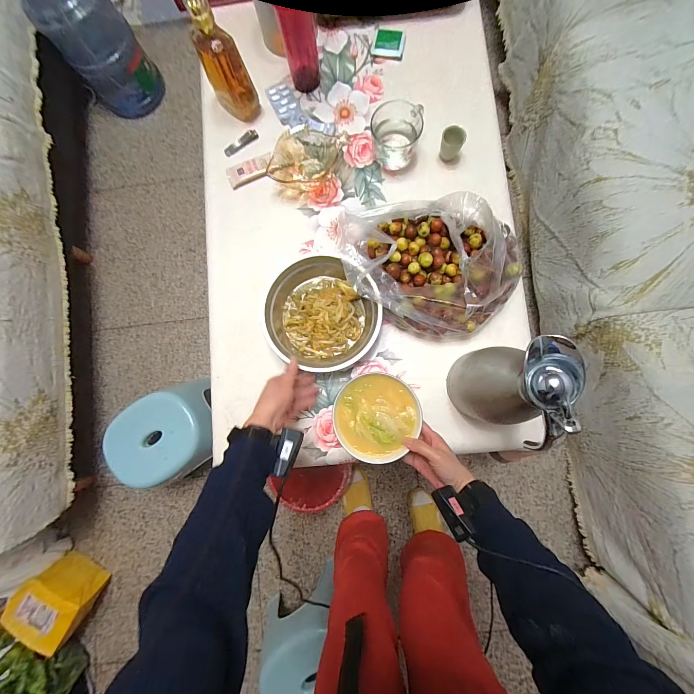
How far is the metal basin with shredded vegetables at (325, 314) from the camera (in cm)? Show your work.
Edge pixels: (263, 316), (382, 316)
Physical size ≈ 22.9 cm
Apparent size = 382 - 263 = 119 px
Focal length ≈ 310 px
Distance = focal length × physical size / apparent size = 310 × 22.9 / 119 = 59.7 cm
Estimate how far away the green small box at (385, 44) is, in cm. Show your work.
Edge pixels: (372, 44), (404, 44)
Physical size ≈ 6.7 cm
Apparent size = 404 - 372 = 32 px
Distance = focal length × physical size / apparent size = 310 × 6.7 / 32 = 64.9 cm
